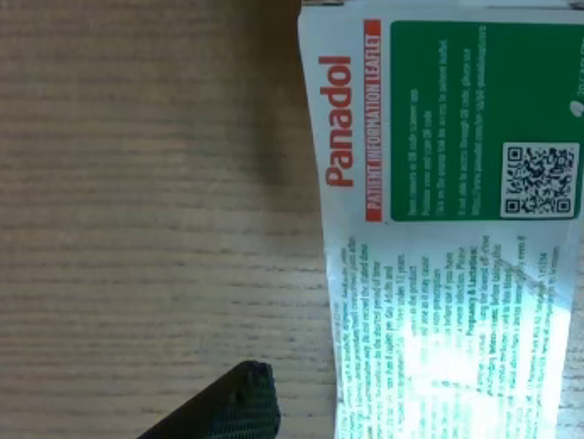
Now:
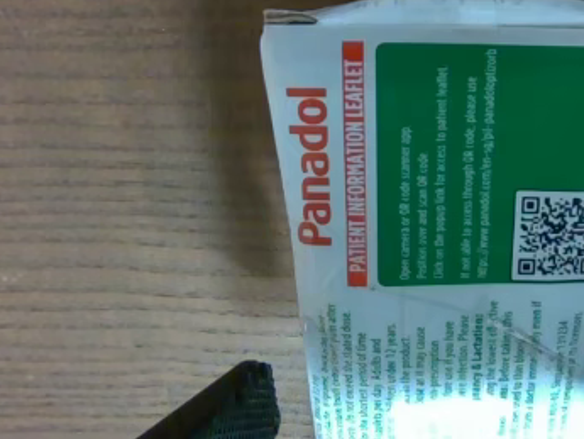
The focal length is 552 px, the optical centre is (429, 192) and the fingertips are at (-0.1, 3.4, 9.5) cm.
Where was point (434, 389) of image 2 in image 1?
[437, 312]
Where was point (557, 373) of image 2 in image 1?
[539, 299]
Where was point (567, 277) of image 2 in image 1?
[546, 215]
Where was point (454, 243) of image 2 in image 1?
[453, 185]
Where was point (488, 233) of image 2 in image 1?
[480, 177]
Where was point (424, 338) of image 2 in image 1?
[428, 266]
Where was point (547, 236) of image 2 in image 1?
[529, 180]
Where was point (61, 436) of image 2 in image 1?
[103, 383]
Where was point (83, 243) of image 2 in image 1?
[132, 204]
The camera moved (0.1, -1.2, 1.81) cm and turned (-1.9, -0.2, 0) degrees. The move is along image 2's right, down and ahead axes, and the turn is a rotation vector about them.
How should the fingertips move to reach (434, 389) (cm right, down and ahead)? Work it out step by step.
In image 1: (437, 312)
Lens distortion: small
With the camera's turn undone = (437, 312) rotated by (1.9, 0.2, 0) degrees = (439, 293)
Parallax in y = 293 - 389 = -96 px
Pixels from centre = 293 - 192 = 101 px
Depth = (focal length * move down - pixels from centre * move ahead) / parallax = (552 * (-1.2) - 101 * 1.81) / (-96) = (-662.4 - 182.81) / (-96) = -845.21 / (-96) = 8.8 cm
Right of the camera = (x - centre x) * depth / focal length = (434 - 429) * 8.8 / 552 = 0.1 cm
Down from the camera = (y - centre y) * depth / focal length = (389 - 192) * 8.8 / 552 = 3.1 cm
Offset = (right, down, depth) - fingertips = (0.1, 3.1, 8.8) - (-0.1, 3.4, 9.5) = (0.2, -0.3, -0.7) cm
Is that point where the fingertips would close? yes
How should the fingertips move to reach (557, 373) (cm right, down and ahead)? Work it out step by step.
In image 1: (539, 299)
Lens distortion: small
With the camera's turn undone = (539, 299) rotated by (1.9, 0.2, 0) degrees = (540, 280)
Parallax in y = 280 - 373 = -93 px
Pixels from centre = 280 - 192 = 88 px
Depth = (focal length * move down - pixels from centre * move ahead) / parallax = (552 * (-1.2) - 88 * 1.81) / (-93) = (-662.4 - 159.28) / (-93) = -821.68 / (-93) = 8.8 cm
Right of the camera = (x - centre x) * depth / focal length = (557 - 429) * 8.8 / 552 = 2.0 cm
Down from the camera = (y - centre y) * depth / focal length = (373 - 192) * 8.8 / 552 = 2.9 cm
Offset = (right, down, depth) - fingertips = (2.0, 2.9, 8.8) - (-0.1, 3.4, 9.5) = (2.1, -0.5, -0.7) cm
Is that point where the fingertips would close? maybe
